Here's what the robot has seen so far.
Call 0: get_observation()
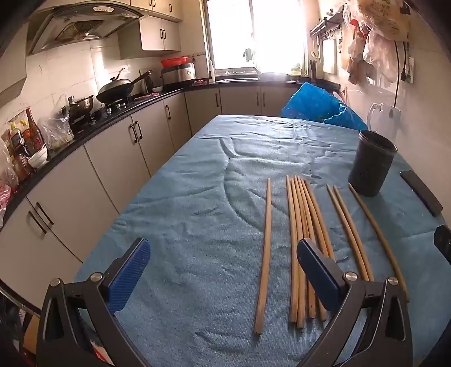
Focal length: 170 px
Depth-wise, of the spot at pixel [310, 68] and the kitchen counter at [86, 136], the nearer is the kitchen counter at [86, 136].
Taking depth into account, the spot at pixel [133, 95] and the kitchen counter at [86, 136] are 106 cm apart.
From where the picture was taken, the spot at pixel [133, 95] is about 140 cm away.
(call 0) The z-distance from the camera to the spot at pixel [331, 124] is 56 cm.
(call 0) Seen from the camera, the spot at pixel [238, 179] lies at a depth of 30 cm.
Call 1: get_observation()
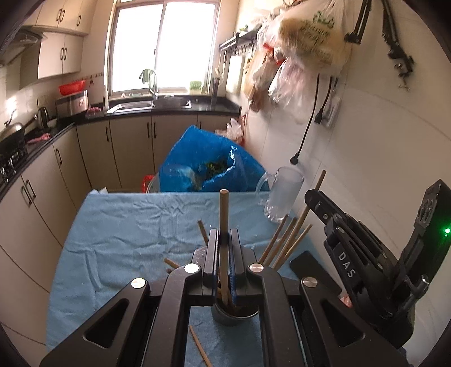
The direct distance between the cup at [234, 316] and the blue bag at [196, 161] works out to 67 cm.
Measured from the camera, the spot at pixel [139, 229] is 41 cm away.
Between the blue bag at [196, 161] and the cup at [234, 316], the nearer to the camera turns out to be the cup.
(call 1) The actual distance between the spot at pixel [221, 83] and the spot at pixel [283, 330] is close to 183 cm.
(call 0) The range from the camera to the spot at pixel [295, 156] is 35 cm.
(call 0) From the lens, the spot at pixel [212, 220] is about 23 cm away.
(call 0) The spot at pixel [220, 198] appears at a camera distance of 27 cm.
